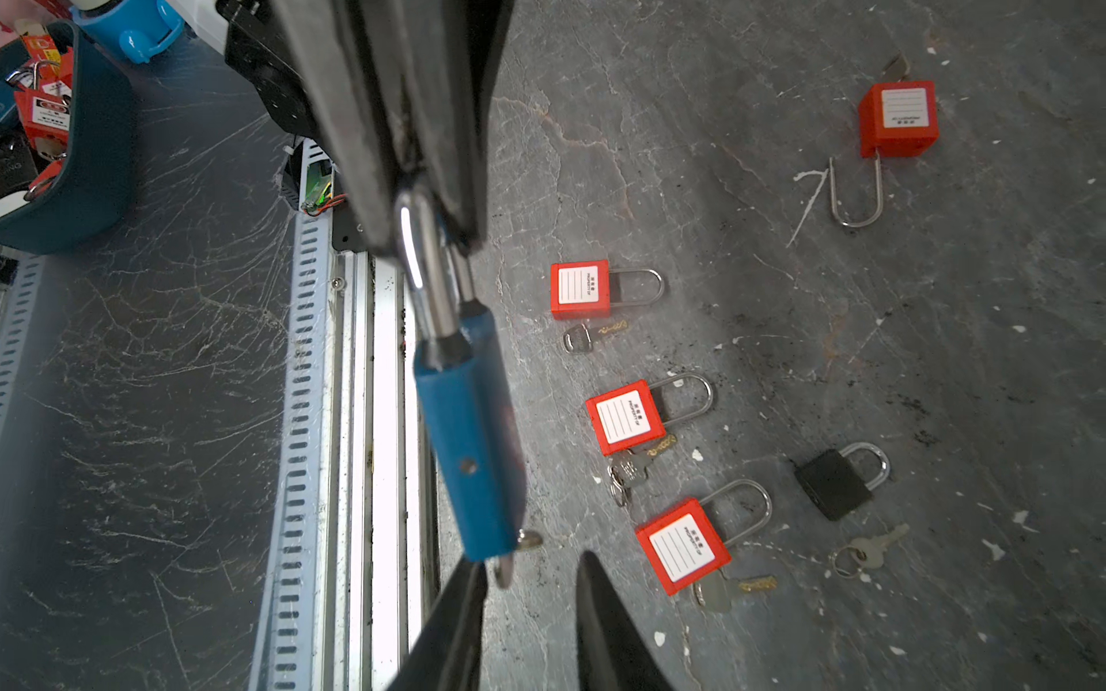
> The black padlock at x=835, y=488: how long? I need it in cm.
5.4 centimetres
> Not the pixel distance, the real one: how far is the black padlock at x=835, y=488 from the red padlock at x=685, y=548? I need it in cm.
10.1 centimetres
